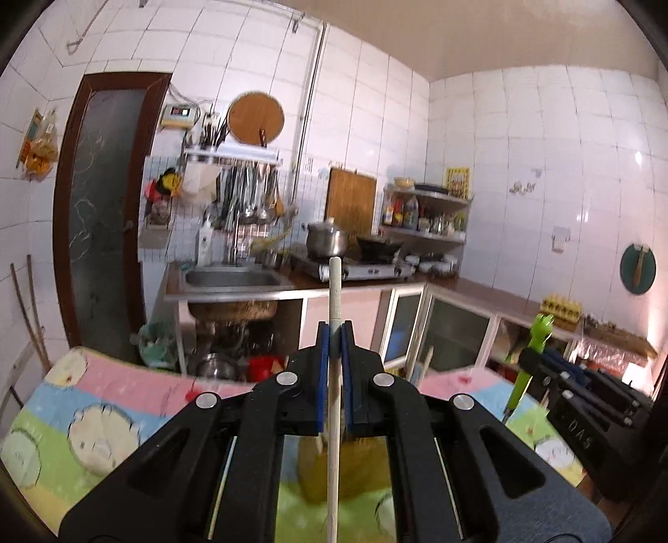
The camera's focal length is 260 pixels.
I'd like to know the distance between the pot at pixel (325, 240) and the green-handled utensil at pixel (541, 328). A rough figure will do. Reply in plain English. Best guess: 50 in.
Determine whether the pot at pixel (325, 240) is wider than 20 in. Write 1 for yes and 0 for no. 0
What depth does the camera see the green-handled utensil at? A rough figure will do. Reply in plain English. 6 in.
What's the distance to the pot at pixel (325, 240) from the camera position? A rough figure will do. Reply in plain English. I'd estimate 55 in.
